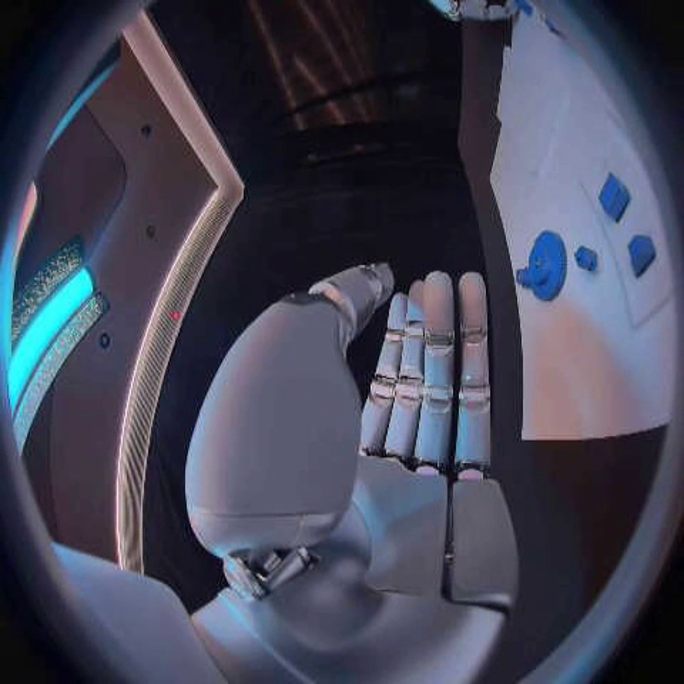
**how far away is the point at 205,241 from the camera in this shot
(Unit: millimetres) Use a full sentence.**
Along the camera's viewing axis, the point at 205,241 is 1336 mm out.

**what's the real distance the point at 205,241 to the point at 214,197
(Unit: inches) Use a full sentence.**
The distance separating the point at 205,241 and the point at 214,197 is roughly 15.3 in.

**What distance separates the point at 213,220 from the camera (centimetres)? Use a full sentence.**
Looking through the camera, the point at 213,220 is about 137.7 cm away.

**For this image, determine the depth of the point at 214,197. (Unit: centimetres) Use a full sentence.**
In this image, the depth of the point at 214,197 is roughly 137.5 cm.

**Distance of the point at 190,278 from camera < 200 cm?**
Yes.

